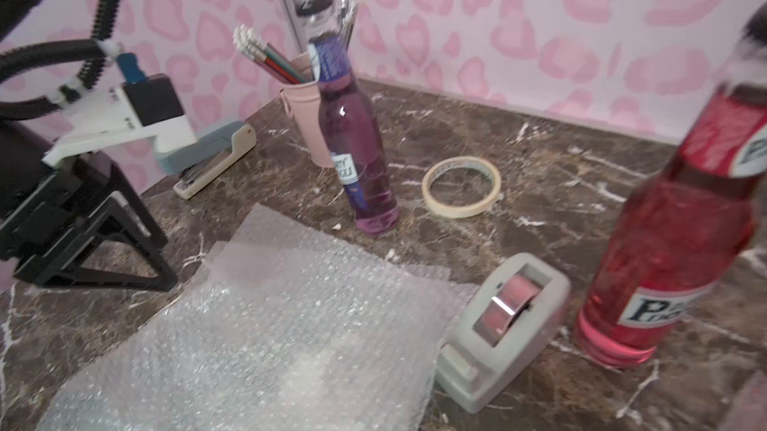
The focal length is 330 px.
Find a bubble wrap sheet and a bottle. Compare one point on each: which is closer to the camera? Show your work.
Bubble wrap sheet: at (287, 356), depth ≈ 31.7 cm
Bottle: at (346, 113), depth ≈ 28.2 cm
Compare the depths: 28.2 < 31.7
Closer to the camera: bottle
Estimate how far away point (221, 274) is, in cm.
39.9
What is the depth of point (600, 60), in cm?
39.9
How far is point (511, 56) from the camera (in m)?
0.465
